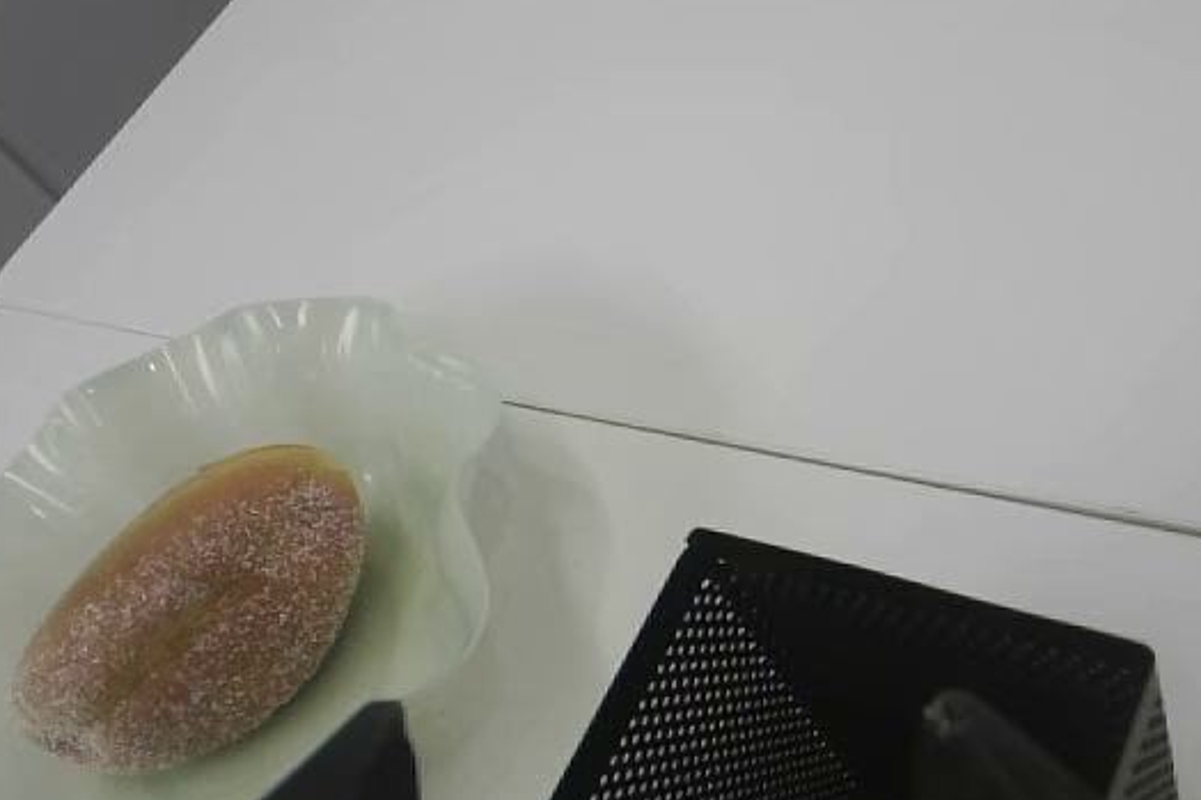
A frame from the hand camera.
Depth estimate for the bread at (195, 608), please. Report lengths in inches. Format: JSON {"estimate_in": 12}
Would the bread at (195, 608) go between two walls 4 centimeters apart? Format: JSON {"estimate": false}
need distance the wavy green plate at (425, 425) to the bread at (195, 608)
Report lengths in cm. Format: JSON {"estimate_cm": 8}
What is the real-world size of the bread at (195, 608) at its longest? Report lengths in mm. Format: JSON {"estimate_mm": 111}
